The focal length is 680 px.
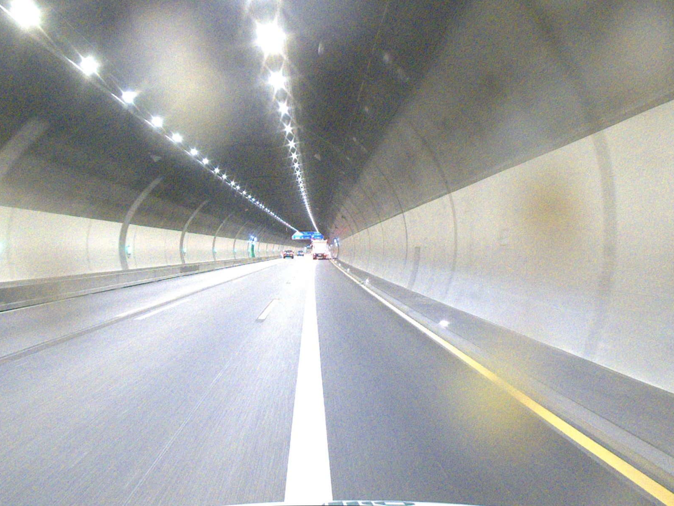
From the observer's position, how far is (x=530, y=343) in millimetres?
10919

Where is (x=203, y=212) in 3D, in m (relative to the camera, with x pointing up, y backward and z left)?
(3.86, -68.37, 13.47)

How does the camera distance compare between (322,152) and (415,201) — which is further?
(322,152)

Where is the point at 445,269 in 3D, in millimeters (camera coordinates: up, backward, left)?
(-470, -20450, -3243)

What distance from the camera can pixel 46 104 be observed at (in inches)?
967

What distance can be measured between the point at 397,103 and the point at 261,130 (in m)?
21.3

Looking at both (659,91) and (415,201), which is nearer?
(659,91)

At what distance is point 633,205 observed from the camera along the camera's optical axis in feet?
28.7

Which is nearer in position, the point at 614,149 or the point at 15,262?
the point at 614,149

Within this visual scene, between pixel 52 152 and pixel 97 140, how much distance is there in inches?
116

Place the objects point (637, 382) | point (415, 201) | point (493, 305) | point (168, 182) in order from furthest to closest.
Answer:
point (168, 182)
point (415, 201)
point (493, 305)
point (637, 382)

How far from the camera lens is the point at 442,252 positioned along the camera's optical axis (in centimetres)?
2125

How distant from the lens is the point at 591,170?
984 centimetres

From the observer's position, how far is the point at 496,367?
905 cm

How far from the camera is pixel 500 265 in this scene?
14640 millimetres

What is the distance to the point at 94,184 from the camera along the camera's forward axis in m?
35.9

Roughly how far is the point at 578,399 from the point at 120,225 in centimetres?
4061

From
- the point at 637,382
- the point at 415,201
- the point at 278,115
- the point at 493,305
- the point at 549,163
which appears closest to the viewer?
the point at 637,382

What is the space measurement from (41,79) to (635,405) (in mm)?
21581

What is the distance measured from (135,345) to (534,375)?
5.99m

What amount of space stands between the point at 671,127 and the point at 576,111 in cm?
228

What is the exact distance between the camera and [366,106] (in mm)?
22025

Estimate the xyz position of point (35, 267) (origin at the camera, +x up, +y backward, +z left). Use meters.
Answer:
(-0.65, -30.70, 13.72)
